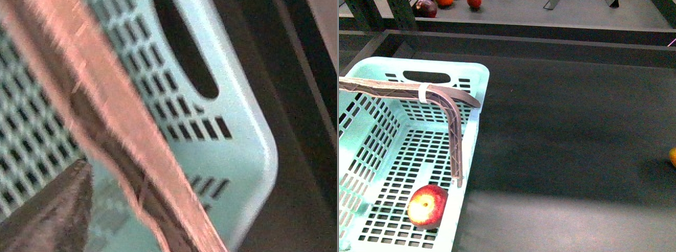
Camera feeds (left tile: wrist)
[INFO] camera depth of the basket near (206, 133): 41cm.
